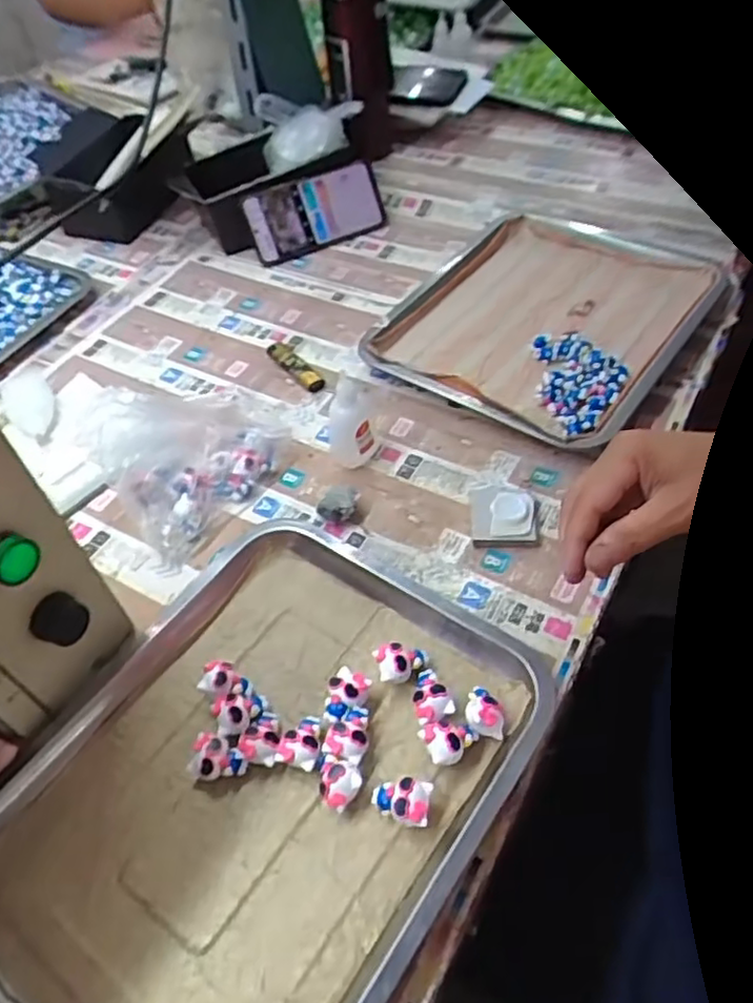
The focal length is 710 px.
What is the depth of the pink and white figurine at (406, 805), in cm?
42.6
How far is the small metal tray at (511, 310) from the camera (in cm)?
71.8
